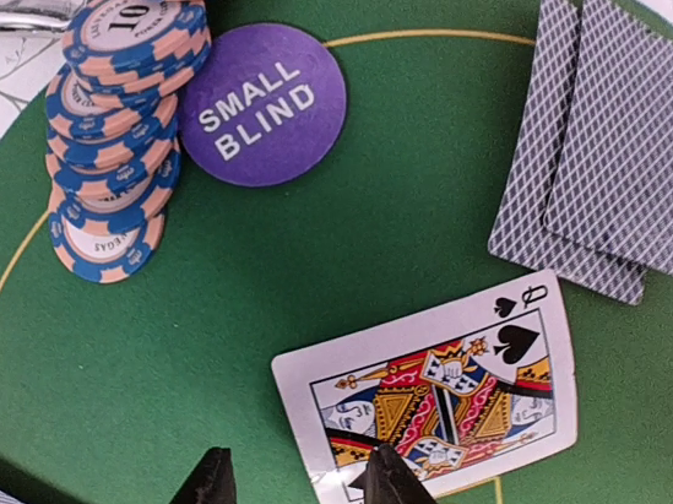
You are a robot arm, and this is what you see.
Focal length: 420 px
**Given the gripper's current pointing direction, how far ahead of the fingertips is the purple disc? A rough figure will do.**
Approximately 5 cm.

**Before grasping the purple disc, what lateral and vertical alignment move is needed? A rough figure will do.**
I'd say 1 cm to the left and 8 cm up.

